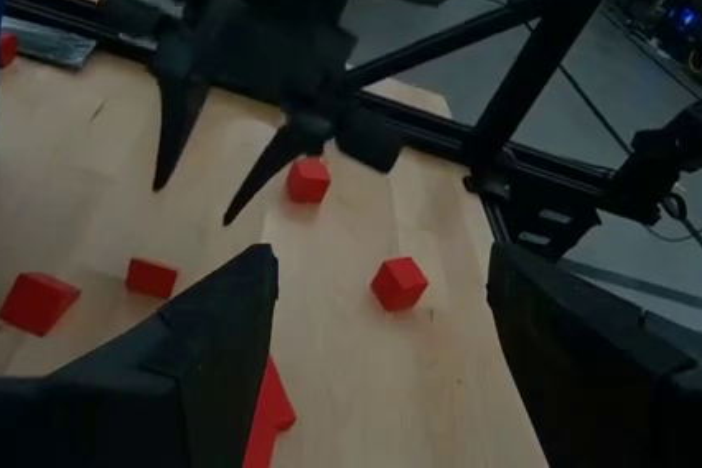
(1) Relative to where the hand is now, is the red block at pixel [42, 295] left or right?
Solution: Left
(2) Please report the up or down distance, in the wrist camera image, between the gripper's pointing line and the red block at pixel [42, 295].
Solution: Down by 122 millimetres
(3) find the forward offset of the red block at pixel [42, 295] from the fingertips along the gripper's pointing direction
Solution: 179 millimetres
